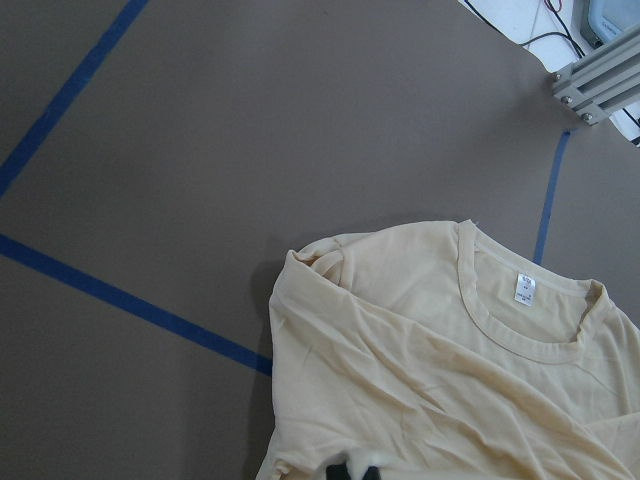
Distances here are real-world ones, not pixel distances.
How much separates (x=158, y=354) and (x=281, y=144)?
0.567 ft

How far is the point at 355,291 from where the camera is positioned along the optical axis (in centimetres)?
34.5

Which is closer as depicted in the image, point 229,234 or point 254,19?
point 229,234

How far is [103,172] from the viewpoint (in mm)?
294

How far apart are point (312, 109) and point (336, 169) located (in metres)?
0.052

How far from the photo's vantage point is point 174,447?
276mm

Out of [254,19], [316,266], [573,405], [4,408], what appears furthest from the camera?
[573,405]

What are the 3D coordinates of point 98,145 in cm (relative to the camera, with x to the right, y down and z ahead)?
(-14.1, -6.2, 29.6)

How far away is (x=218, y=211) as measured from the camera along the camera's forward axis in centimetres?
32.0

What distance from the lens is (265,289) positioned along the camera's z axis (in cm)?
32.1

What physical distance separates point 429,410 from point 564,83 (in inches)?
14.30

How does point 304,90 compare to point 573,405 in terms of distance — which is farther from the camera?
point 573,405

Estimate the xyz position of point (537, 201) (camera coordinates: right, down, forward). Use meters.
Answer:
(0.212, -0.040, 0.455)

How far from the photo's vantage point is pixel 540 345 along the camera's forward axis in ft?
1.342

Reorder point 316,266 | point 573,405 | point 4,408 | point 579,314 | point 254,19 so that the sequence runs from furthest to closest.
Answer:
point 579,314 > point 573,405 > point 254,19 > point 316,266 > point 4,408

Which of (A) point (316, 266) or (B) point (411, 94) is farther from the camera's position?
(B) point (411, 94)

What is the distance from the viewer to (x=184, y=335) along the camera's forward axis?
29.2 centimetres

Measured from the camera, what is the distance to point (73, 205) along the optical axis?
0.924ft

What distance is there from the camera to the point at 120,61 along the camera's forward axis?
0.315 metres

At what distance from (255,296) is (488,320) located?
0.666 feet

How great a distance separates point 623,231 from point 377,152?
0.308 m

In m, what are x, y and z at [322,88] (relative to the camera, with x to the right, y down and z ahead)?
(0.002, -0.126, 0.379)

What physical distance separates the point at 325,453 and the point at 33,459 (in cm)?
16.4
